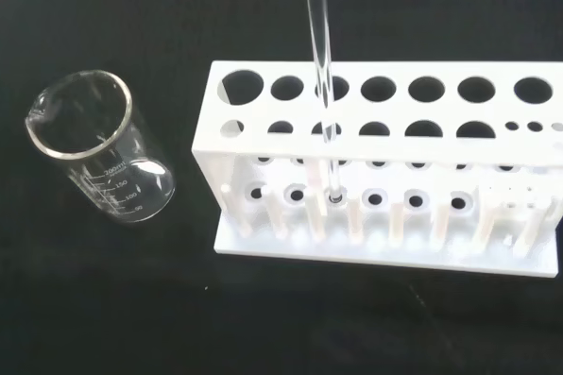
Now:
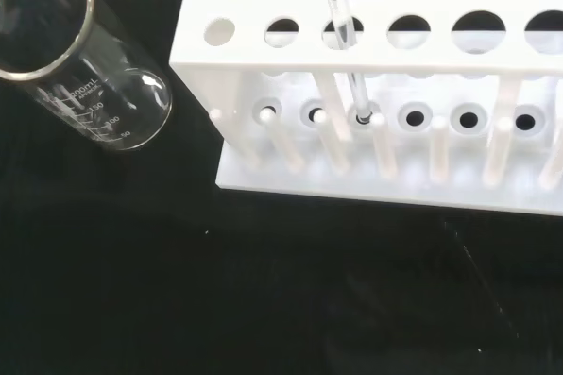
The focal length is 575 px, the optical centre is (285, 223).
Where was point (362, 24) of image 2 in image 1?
[340, 128]
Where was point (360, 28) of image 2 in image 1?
[339, 132]
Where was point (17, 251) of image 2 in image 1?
[33, 308]
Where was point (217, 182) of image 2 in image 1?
[215, 248]
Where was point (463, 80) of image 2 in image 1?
[410, 171]
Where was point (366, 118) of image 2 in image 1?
[337, 198]
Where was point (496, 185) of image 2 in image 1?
[439, 249]
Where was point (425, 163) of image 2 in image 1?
[385, 232]
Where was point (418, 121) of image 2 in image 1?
[378, 201]
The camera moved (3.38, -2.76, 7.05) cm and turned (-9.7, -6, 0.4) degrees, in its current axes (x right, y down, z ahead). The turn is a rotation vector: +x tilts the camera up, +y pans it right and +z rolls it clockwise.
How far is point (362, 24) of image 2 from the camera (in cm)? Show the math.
Match in image 1: (340, 128)
Lens distortion: small
Corrected for the turn = (340, 128) rotated by (9.7, 6, -0.4) degrees = (405, 21)
Shift in x = 405 - 362 = 43 px
Pixels from centre = 405 - 285 = 120 px
Depth = (focal length · move right - pixels from centre · move ahead) / shift = (575 · 3.38 - 120 · 7.05) / 43 = (1943.5 - 846) / 43 = 1097.5 / 43 = 25.5 cm
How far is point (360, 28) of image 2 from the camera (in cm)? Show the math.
Match in image 1: (339, 132)
Lens distortion: small
Corrected for the turn = (339, 132) rotated by (9.7, 6, -0.4) degrees = (403, 25)
Shift in x = 403 - 360 = 43 px
Pixels from centre = 403 - 285 = 118 px
Depth = (focal length · move right - pixels from centre · move ahead) / shift = (575 · 3.38 - 118 · 7.05) / 43 = (1943.5 - 831.9) / 43 = 1111.6 / 43 = 25.9 cm
